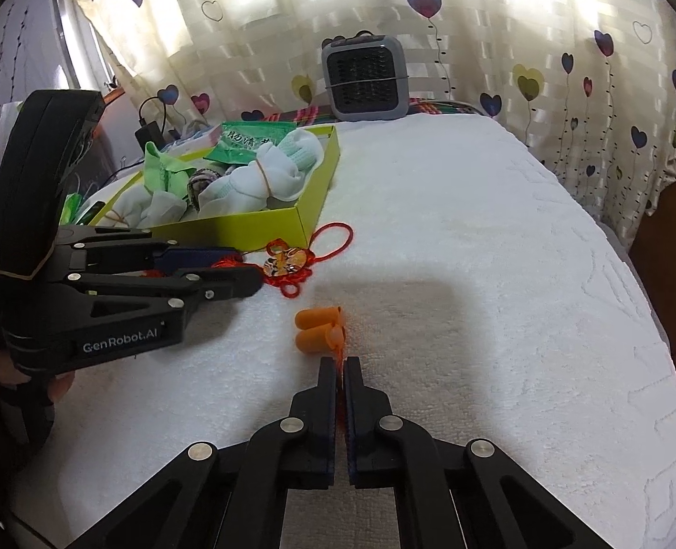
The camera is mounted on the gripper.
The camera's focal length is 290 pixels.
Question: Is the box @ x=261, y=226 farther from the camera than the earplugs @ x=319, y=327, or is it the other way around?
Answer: The box

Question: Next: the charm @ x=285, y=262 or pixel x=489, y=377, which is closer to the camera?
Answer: Pixel x=489, y=377

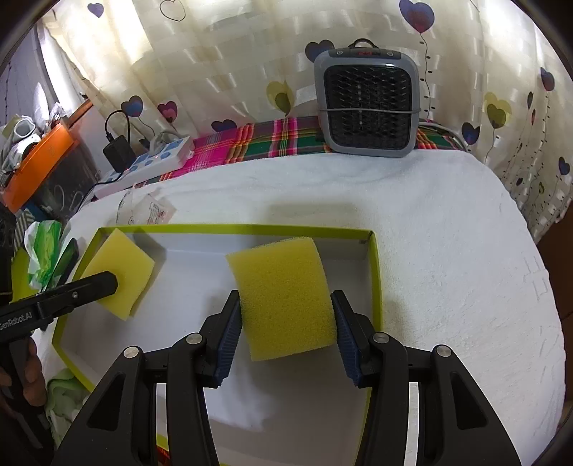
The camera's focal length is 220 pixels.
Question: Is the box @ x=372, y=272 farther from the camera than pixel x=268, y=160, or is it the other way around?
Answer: Pixel x=268, y=160

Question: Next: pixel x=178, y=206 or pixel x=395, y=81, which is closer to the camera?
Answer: Pixel x=395, y=81

